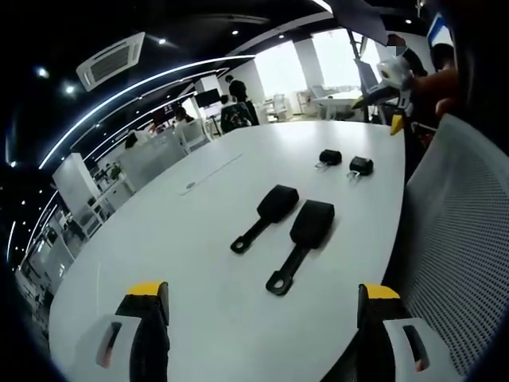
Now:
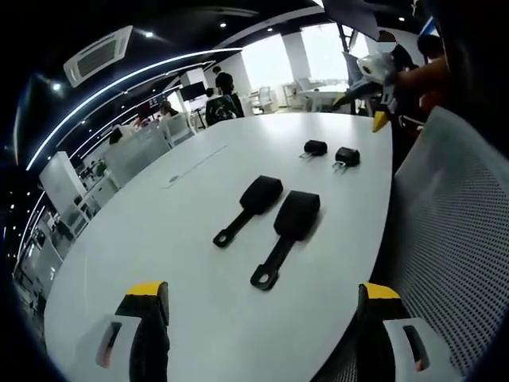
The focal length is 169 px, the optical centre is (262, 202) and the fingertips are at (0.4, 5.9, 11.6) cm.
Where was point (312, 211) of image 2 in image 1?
[327, 220]
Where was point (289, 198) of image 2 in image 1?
[304, 207]
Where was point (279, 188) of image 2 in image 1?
[295, 197]
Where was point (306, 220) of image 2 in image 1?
[321, 229]
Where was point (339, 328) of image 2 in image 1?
[348, 333]
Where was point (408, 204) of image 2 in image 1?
[419, 211]
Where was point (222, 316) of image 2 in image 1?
[235, 319]
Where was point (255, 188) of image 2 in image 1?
[272, 197]
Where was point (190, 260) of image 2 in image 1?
[206, 265]
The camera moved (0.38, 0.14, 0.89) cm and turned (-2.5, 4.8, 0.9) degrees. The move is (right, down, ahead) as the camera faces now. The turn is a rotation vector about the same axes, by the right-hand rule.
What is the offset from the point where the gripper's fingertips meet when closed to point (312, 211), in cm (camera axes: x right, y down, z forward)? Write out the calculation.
Match in image 1: (327, 220)
Lens distortion: small
With the camera's turn undone = (327, 220) rotated by (2.5, -4.8, -0.9) degrees = (311, 211)
Shift in x = 311 − 312 = -1 px, too small to triangulate
Depth ≈ 23.4 cm
Right of the camera ≈ 7.1 cm
Down from the camera ≈ 1.2 cm
Offset = (right, down, depth) − fingertips = (7.1, 1.2, 23.4) − (0.4, 5.9, 11.6) = (6.7, -4.7, 11.8) cm
Between the fingers? no
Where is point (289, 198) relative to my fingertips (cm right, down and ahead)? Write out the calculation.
Match in image 1: (304, 207)
Lens distortion: small
With the camera's turn undone = (304, 207) rotated by (2.5, -4.8, -0.9) degrees = (289, 199)
Shift in y = 199 − 198 = 1 px, too small to triangulate
Depth ≈ 25.3 cm
Right of the camera = (x − centre x) × depth / focal length = (289 − 262) × 25.3 / 169 = 4.0 cm
Down from the camera = (y − centre y) × depth / focal length = (198 − 202) × 25.3 / 169 = -0.6 cm
Offset = (right, down, depth) − fingertips = (4.0, -0.6, 25.3) − (0.4, 5.9, 11.6) = (3.6, -6.5, 13.7) cm
Between the fingers? no
